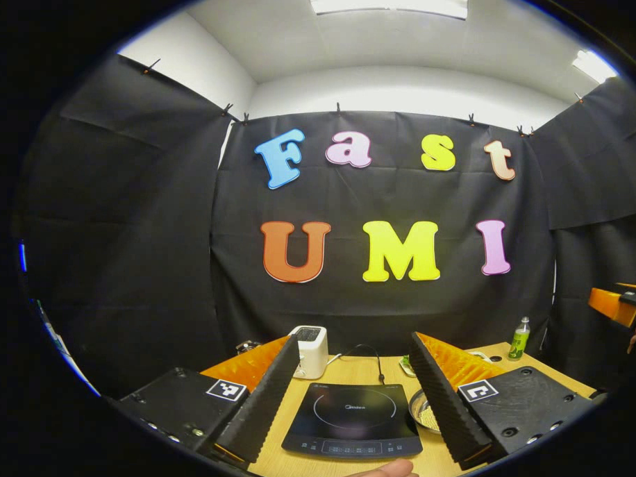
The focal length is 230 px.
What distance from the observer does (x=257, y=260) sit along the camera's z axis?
0.957 meters

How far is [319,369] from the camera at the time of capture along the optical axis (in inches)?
22.16

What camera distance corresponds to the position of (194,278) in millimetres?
852

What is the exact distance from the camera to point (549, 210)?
0.667m

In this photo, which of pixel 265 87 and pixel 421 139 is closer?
pixel 421 139

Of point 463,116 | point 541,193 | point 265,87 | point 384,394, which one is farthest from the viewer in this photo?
point 265,87

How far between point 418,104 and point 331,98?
2.076 feet

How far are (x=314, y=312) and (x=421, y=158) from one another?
94.8 centimetres

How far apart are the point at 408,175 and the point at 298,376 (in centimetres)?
102.2

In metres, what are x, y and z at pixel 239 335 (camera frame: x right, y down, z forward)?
(-0.396, 0.513, 0.920)

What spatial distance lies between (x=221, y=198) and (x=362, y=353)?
105.5 cm

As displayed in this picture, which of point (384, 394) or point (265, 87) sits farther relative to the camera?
point (265, 87)

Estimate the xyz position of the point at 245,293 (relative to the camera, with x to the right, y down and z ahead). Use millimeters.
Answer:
(-332, 272, 932)

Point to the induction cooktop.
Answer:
(354, 418)

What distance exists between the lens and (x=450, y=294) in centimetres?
78.9

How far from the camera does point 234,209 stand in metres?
1.023

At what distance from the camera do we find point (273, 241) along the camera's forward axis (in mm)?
965

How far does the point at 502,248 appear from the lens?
74.8 cm
